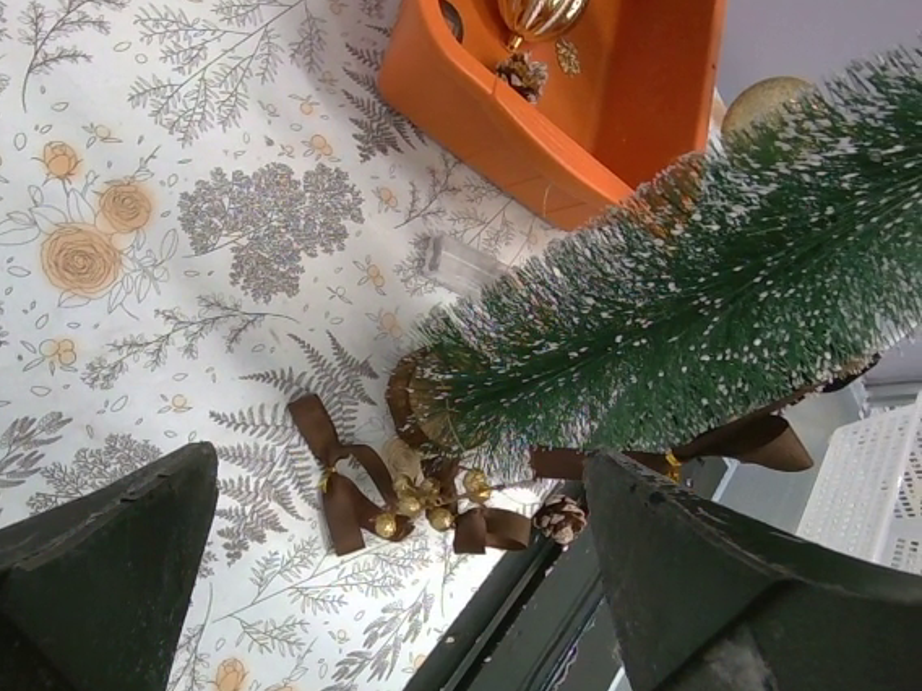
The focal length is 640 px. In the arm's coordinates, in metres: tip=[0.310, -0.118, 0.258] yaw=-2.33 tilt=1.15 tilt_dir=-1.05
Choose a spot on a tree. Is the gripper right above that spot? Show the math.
Tree: at (757, 268)
Where the gripper would land: (157, 483)
Offset right in the picture: about 0.108 m
Offset up in the picture: about 0.061 m
Picture right, in the arm's axes = (cos(yaw), sin(yaw)) = (cos(-2.33), sin(-2.33)) = (-0.688, -0.725)
Picture up, in the arm's axes = (-sin(yaw), cos(yaw)) = (0.725, -0.688)
Move = offset right * picture right + offset up * picture up = 0.108 * (-0.688, -0.725) + 0.061 * (0.725, -0.688) = (-0.030, -0.120) m
Goal = tip + move = (0.310, -0.118) + (-0.030, -0.120) = (0.280, -0.238) m
Length of the move = sqrt((-0.030)^2 + (-0.120)^2) = 0.124 m
Lined up (within 0.02 m)? 0.124 >= 0.02, so no
